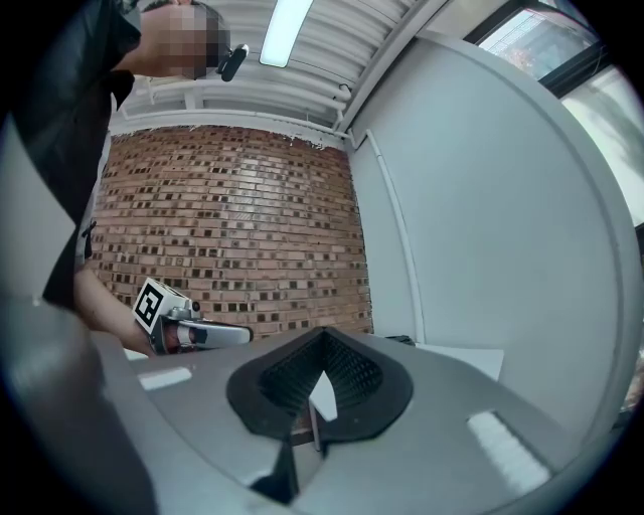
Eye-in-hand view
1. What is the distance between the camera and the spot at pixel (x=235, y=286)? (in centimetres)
76.0 cm
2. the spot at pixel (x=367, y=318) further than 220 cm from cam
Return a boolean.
false
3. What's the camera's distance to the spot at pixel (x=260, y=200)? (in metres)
0.938 m
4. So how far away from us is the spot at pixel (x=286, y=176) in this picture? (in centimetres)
106.7 cm
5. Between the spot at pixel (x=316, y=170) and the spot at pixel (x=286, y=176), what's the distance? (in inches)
11.1 in
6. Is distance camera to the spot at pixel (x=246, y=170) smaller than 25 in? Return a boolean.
false
